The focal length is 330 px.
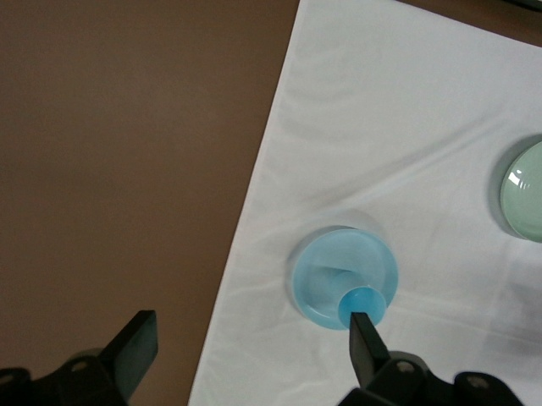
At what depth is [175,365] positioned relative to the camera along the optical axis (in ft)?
1.92

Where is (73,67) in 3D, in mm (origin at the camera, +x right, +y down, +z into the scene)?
(-302, -211, 490)

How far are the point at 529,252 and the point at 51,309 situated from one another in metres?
0.85

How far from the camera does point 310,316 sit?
578mm

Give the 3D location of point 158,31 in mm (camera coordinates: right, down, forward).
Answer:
(-172, -263, 489)

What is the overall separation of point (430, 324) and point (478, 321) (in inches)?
3.69

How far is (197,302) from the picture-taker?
56.8 cm

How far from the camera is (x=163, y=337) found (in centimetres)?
57.5

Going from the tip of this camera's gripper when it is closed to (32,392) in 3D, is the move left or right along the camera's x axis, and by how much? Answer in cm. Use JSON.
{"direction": "left", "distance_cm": 6.3}

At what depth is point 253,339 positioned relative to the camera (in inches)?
23.10

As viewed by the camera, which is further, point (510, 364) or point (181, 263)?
point (510, 364)

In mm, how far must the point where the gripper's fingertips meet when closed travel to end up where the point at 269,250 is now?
396

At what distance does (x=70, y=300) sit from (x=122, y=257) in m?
0.12

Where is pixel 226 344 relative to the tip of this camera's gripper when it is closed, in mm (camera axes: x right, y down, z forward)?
(-74, 185, 421)

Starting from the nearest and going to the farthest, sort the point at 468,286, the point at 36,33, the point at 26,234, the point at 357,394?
1. the point at 357,394
2. the point at 36,33
3. the point at 26,234
4. the point at 468,286

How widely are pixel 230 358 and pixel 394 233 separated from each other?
1.202 feet

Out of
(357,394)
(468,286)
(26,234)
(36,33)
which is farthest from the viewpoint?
(468,286)

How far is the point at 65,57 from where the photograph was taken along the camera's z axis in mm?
487

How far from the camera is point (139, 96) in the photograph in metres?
0.50

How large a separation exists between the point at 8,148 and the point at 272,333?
0.52m

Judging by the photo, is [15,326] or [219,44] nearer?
[219,44]

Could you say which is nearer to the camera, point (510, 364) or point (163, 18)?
point (163, 18)

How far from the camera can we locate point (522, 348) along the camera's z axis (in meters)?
0.62

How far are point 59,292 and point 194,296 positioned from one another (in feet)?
0.74

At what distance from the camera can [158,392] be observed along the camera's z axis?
594 millimetres

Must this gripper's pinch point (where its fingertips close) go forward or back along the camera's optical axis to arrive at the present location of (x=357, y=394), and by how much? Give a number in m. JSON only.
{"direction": "back", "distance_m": 0.079}

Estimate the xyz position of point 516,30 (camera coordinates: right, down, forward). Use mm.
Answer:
(384, -279, 517)
